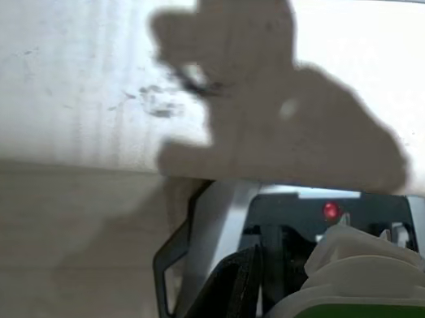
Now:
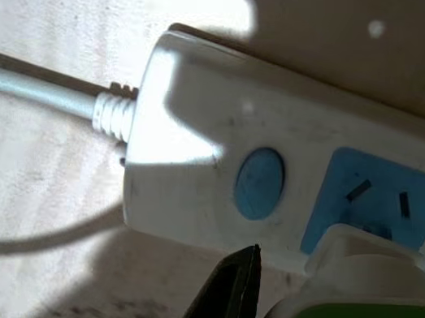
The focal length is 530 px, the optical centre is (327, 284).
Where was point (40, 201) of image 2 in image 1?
[106, 7]
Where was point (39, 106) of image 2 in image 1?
out of view
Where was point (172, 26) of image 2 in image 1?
out of view
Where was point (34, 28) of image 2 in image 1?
out of view
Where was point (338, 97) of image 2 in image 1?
out of view
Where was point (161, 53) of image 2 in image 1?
out of view
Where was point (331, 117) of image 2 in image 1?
out of view
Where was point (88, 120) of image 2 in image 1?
out of view
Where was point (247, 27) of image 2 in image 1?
out of view
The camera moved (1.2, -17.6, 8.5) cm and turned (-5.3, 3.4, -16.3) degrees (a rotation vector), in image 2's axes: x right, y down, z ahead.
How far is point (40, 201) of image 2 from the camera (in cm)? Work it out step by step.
Same point in image 1: (106, 7)
Lens distortion: small
Corrected for the turn = (106, 7) rotated by (5.3, -3.4, 16.3) degrees = (156, -127)
Shift in y = -127 − 201 = -328 px
Pixels from centre = -127 − 284 = -411 px
Depth = (focal length × move down − pixels from centre × move ahead) / shift = (530 × (-17.6) − (-411) × 8.5) / (-328) = (-9328 − (-3493.5)) / (-328) = -5834.5 / (-328) = 17.8 cm
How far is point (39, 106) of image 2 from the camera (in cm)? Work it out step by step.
Same point in image 1: out of view, so can't triangulate
Depth by eye ≈ 16.3 cm
